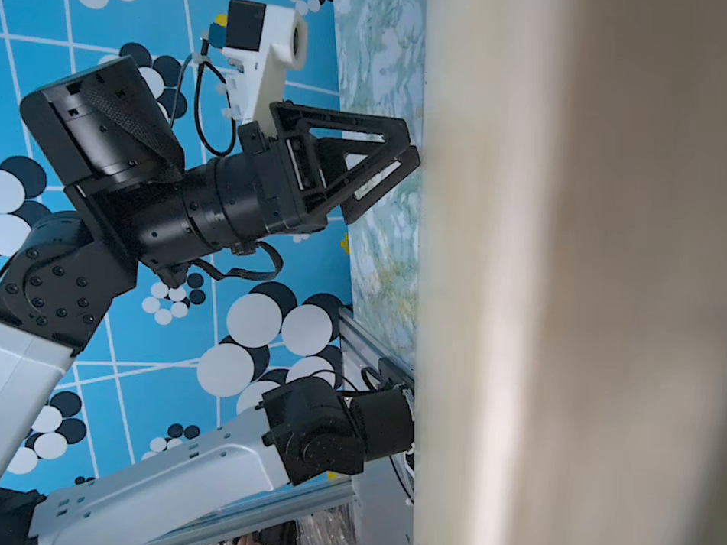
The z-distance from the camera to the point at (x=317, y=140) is 33 cm.
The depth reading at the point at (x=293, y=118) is 32 cm.
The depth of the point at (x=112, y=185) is 36 cm.
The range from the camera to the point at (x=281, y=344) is 79 cm.
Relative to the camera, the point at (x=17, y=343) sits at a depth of 37 cm.
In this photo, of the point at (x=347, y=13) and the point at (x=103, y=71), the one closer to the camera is the point at (x=103, y=71).
